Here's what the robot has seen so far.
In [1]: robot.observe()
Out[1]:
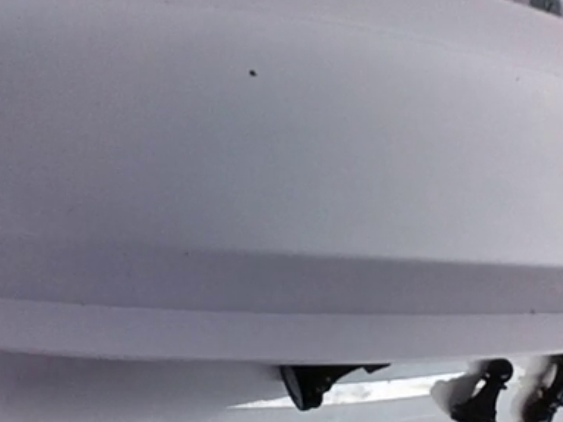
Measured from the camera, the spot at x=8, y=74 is 4.4 inches away.
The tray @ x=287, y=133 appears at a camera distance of 4.9 inches.
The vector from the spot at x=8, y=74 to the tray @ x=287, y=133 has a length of 2.9 inches.
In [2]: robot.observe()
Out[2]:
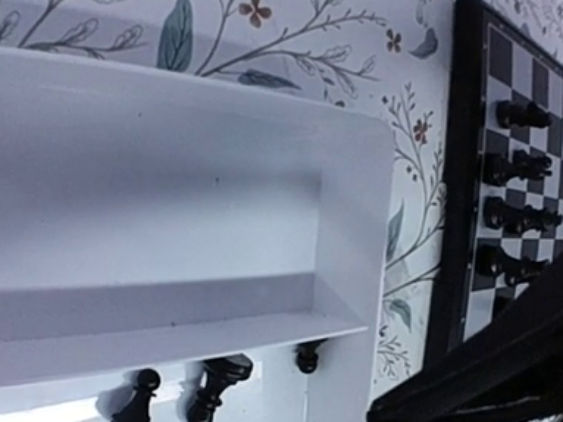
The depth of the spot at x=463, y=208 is 10.2 inches.
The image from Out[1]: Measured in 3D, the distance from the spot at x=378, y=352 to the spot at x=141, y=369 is 2.4 inches.
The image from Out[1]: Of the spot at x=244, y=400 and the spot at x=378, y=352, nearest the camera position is the spot at x=378, y=352.
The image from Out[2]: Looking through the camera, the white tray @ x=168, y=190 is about 6.6 inches away.
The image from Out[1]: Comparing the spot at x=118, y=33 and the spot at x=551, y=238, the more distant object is the spot at x=551, y=238.
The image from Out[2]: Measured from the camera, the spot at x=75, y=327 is 5.9 inches away.
